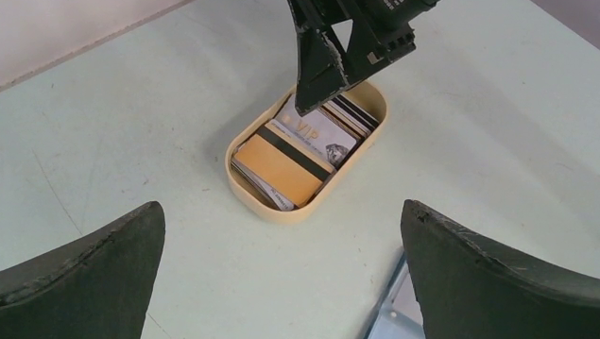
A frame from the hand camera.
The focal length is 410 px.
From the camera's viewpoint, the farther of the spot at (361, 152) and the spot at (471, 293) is the spot at (361, 152).
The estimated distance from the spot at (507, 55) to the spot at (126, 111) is 49.4 centimetres.
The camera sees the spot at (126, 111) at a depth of 45.1 centimetres.
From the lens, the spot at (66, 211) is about 39.5 centimetres away.
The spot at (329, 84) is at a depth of 34.9 centimetres.
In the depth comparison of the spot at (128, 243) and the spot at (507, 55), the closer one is the spot at (128, 243).
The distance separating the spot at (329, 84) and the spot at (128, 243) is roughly 26.4 centimetres.
